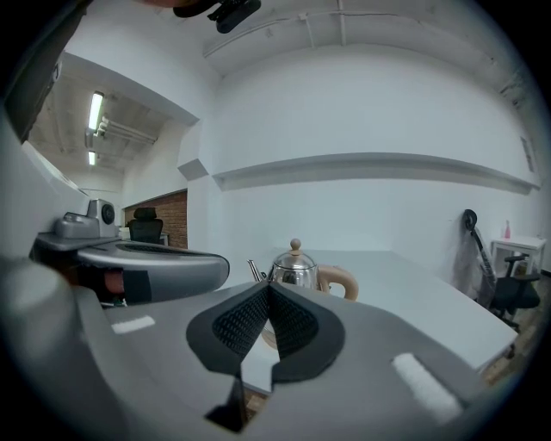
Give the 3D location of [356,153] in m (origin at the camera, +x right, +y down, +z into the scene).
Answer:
(0.574, -0.458, 0.768)

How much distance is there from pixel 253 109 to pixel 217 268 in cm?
145.8

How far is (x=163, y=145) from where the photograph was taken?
1.766m

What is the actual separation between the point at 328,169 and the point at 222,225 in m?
1.160

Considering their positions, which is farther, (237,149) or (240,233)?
(240,233)

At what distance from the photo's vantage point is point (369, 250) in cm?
86.3

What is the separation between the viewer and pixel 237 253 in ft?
4.250

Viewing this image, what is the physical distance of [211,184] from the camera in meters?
1.221

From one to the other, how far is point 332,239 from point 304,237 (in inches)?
9.01

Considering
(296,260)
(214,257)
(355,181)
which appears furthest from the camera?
(355,181)

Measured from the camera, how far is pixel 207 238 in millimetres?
1192

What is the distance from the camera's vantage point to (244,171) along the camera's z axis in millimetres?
1161

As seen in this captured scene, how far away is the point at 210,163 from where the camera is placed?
3.888 ft

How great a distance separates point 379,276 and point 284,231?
767 millimetres

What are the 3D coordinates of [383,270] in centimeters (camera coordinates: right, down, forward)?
(55.0, 25.9, 52.2)

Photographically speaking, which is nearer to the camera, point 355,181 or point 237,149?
point 355,181

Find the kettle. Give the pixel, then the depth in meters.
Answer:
(296, 267), 0.245 meters

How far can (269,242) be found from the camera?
1.162 meters
